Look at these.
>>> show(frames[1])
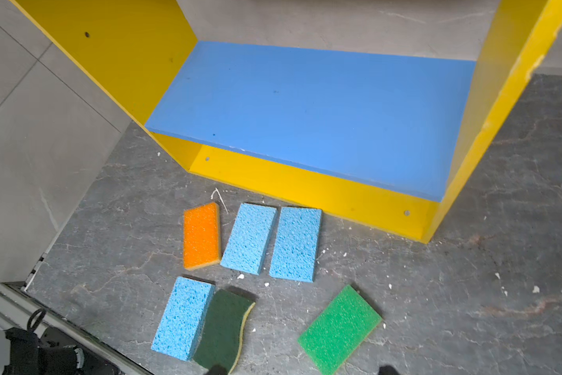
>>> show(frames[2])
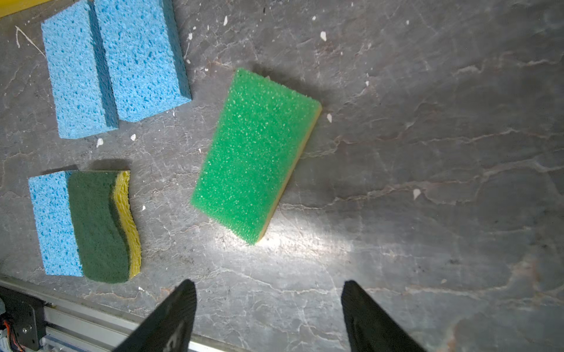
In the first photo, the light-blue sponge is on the left.
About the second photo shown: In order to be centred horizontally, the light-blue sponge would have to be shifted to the right.
